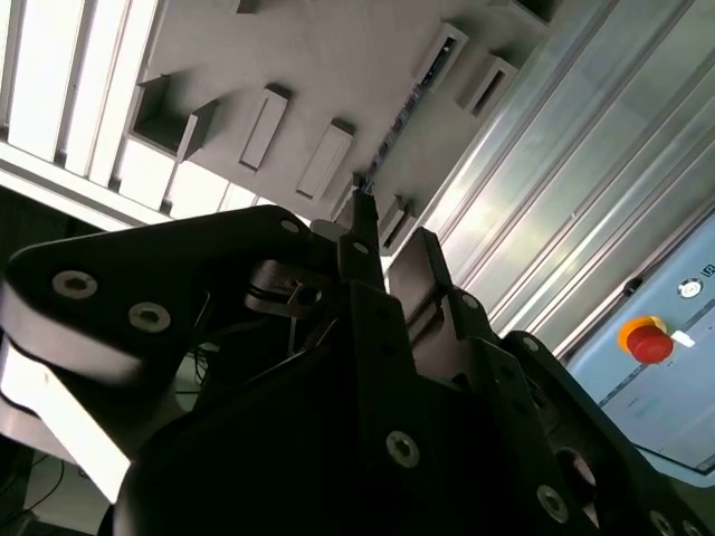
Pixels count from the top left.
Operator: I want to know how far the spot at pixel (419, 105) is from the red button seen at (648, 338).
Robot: approx. 24.4 cm
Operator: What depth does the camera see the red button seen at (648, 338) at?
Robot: approx. 33.0 cm
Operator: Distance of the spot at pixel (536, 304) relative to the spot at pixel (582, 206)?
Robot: approx. 9.2 cm
